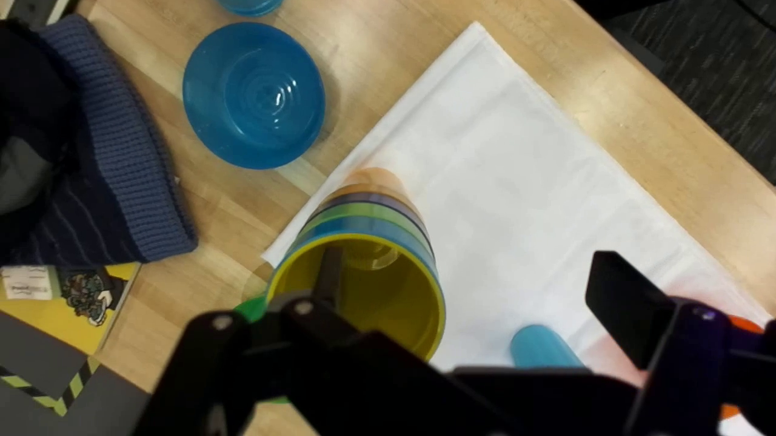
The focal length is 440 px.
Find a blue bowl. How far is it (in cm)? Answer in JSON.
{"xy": [254, 97], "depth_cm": 41.8}
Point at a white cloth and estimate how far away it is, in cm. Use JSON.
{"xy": [529, 200], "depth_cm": 43.8}
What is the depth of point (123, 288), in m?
0.472
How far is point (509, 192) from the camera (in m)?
0.436
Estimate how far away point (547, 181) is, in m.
0.432
